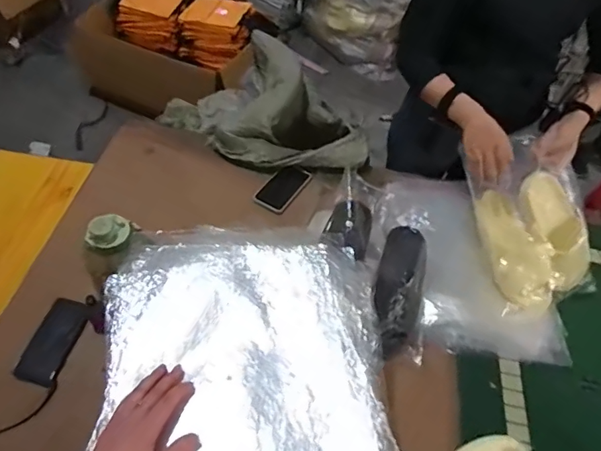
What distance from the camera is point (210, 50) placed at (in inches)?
94.48

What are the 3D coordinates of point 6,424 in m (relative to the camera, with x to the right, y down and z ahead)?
(-0.509, 0.345, 0.802)

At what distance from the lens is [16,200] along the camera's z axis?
105.3 centimetres

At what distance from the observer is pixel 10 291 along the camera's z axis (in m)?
0.984

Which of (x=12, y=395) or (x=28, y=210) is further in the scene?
(x=28, y=210)

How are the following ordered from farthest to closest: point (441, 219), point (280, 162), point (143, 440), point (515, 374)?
point (280, 162)
point (441, 219)
point (515, 374)
point (143, 440)

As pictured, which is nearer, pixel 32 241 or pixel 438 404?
pixel 438 404

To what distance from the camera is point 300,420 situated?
0.606 metres

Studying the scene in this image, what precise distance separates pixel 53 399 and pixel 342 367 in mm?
549

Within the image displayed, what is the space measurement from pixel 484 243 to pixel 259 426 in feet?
2.274

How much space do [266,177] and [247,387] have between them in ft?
2.353

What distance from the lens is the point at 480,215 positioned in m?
1.095

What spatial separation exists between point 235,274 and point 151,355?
0.550 ft

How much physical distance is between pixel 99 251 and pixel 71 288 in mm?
187

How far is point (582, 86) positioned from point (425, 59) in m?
0.374

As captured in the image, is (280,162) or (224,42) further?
(224,42)

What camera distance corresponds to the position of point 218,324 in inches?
26.68

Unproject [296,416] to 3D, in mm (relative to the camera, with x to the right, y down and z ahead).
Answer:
(-5, 242, 609)

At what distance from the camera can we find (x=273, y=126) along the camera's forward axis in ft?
4.424

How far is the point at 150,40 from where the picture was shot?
242.5 cm

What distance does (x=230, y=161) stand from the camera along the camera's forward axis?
4.208ft

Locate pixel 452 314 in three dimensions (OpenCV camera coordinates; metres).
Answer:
(0.321, 0.190, 1.038)

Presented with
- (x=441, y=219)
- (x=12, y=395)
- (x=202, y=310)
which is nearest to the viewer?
(x=202, y=310)
